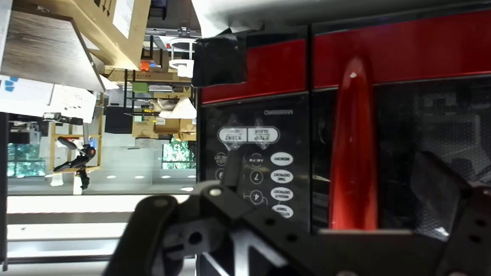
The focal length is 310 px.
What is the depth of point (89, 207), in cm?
411.8
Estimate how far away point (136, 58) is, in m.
1.132
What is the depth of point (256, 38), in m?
0.234
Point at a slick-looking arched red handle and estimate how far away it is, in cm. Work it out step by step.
Position in the image: (354, 148)
Endpoints: (333, 142), (374, 142)
Span in the image = 374 − 333 = 41 px
Actual span ≈ 2.3 cm
Depth = focal length × actual span / span in the image = 310 × 2.3 / 41 = 17.4 cm
